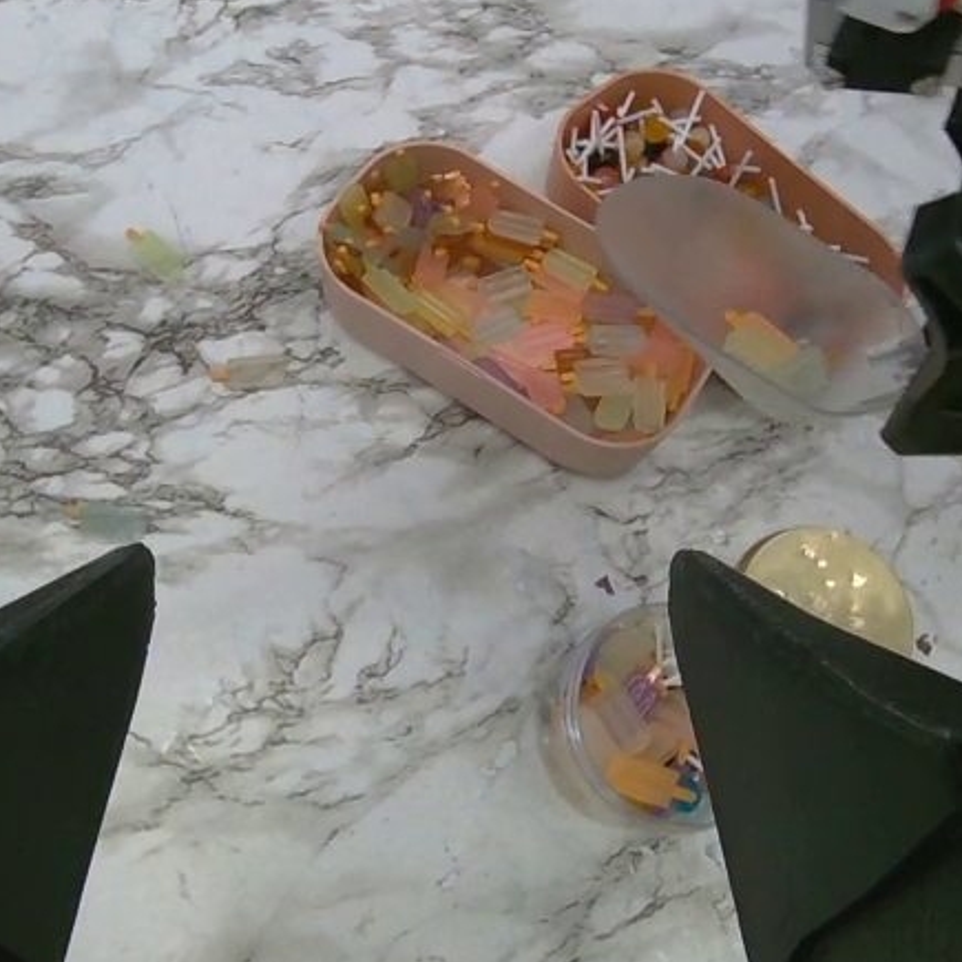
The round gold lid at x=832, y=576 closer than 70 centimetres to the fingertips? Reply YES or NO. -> YES
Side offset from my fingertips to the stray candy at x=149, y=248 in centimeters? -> 14.4 centimetres left
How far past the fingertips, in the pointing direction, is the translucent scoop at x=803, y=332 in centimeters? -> 15.3 centimetres
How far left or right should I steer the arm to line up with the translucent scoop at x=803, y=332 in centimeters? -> 13.4 centimetres right
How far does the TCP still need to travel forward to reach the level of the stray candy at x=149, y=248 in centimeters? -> 28.0 centimetres
